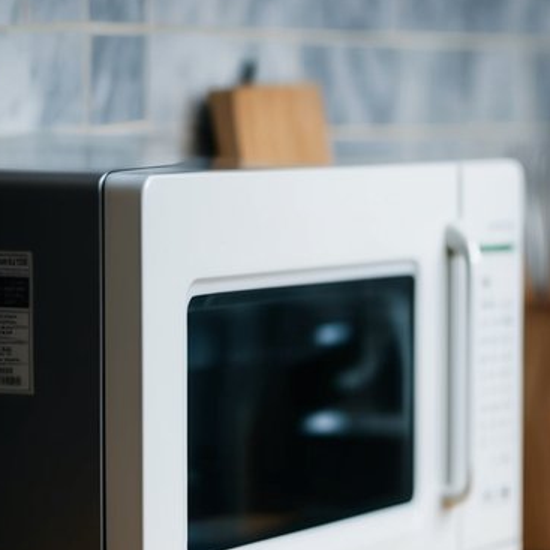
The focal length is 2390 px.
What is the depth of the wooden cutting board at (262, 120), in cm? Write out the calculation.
Edges: (211, 124), (327, 125)
True span ≈ 9.4 cm
Span in the image = √((327 - 211)² + (125 - 124)²) = 116 px
Depth = focal length × true span / span in the image = 2390 × 9.4 / 116 = 193.7 cm
